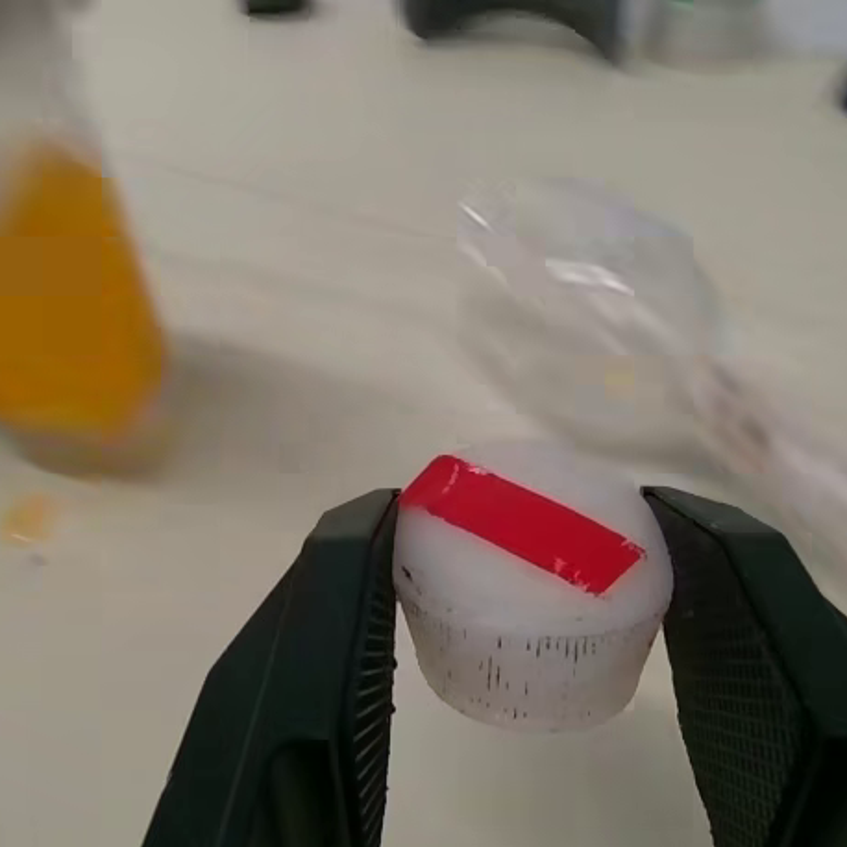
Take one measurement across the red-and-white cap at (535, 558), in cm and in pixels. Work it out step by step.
Real span ≈ 3.3 cm
Opposite edges: (524, 729), (543, 445)
Span in the image = √((543 − 524)² + (729 − 445)²) = 285 px
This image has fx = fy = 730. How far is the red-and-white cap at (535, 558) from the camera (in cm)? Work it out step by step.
Distance from the camera = focal length × real span ÷ span in the image = 730 × 3.3 ÷ 285 = 8.5 cm
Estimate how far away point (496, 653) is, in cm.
7.8
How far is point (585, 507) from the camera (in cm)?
8.4
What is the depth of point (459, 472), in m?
0.089
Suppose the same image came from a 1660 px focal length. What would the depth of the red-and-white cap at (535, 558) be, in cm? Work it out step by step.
Distance from the camera = focal length × real span ÷ span in the image = 1660 × 3.3 ÷ 285 = 19.2 cm
